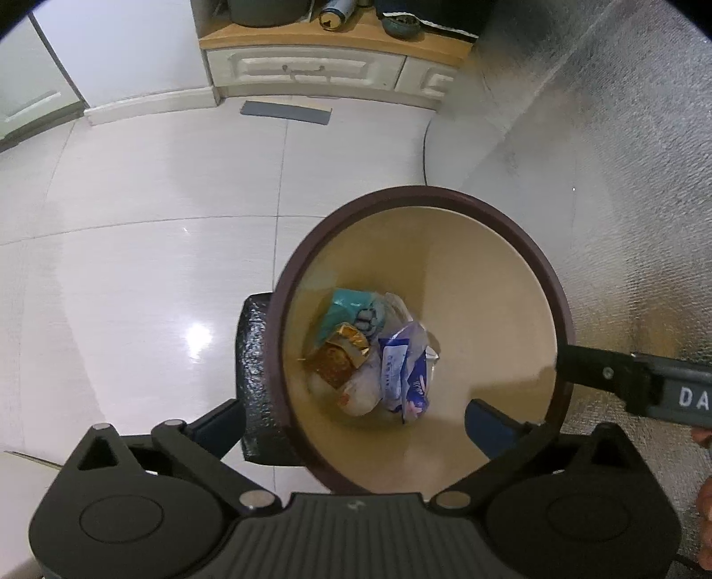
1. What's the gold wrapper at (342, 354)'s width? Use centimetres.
5 cm
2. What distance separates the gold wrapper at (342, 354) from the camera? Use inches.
16 in
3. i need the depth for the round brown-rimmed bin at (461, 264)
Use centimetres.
31 cm
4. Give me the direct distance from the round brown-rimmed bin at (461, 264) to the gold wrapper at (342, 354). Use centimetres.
18 cm
